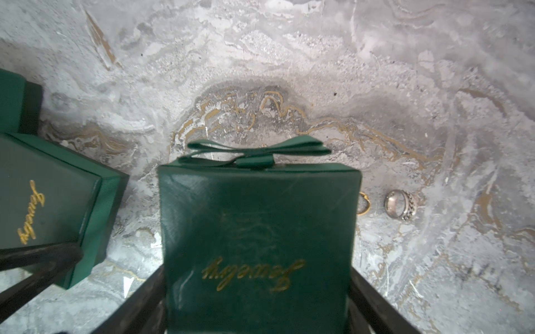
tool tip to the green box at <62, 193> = 15 centimetres
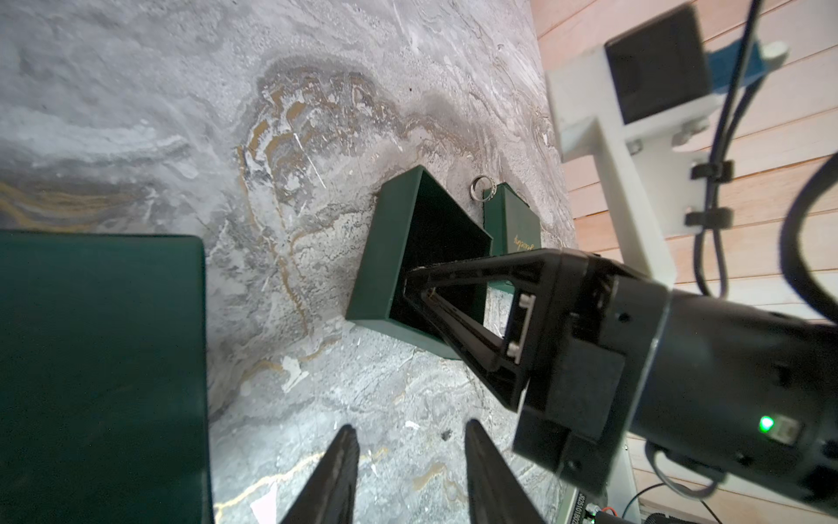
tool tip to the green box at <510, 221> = 21 centimetres
